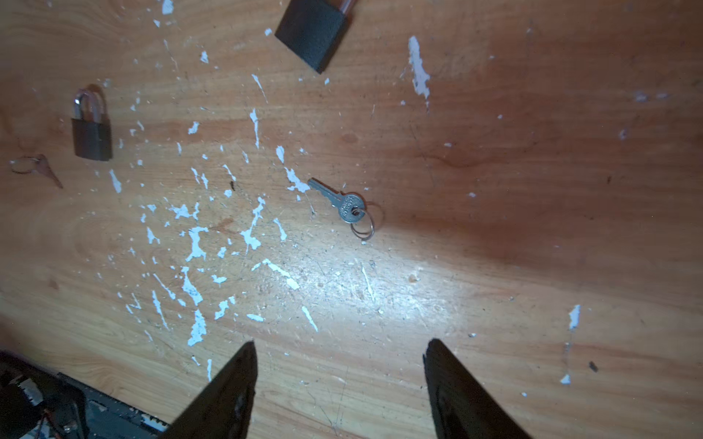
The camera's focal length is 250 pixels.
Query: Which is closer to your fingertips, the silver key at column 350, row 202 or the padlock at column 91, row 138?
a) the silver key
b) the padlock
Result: a
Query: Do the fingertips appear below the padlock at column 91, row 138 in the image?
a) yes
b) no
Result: a
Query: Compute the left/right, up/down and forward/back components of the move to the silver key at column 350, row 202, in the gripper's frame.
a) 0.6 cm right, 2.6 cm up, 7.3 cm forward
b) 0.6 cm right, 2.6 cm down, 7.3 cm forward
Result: a
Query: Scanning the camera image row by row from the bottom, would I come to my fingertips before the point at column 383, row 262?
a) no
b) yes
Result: b
